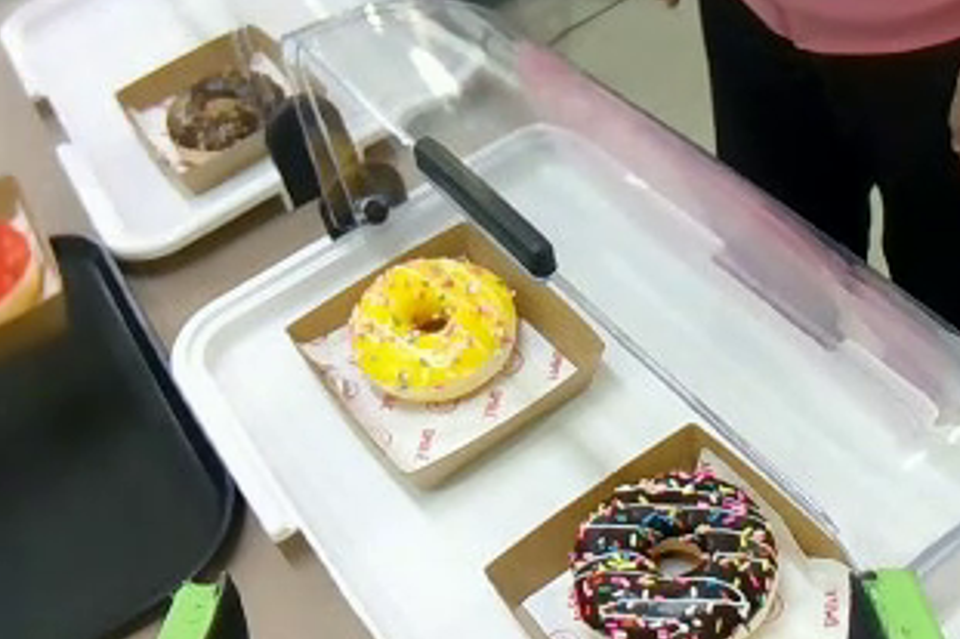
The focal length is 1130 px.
Is a right pan the correct fix for the sprinkled donut located at column 655, row 612 being off-centre?
Answer:
yes
Would the sprinkled donut located at column 655, row 612 be cut away before the middle if you cropped the photo bit by bit from its left side?
Answer:
no
Cutting away the image from the top down, is the yellow donut located at column 436, row 319 gone before the sprinkled donut located at column 655, row 612?
Answer:
yes
If y coordinates were measured upward from the bottom edge of the photo, which of the yellow donut located at column 436, row 319 or the sprinkled donut located at column 655, row 612 would have the larger y?
Answer:
the yellow donut
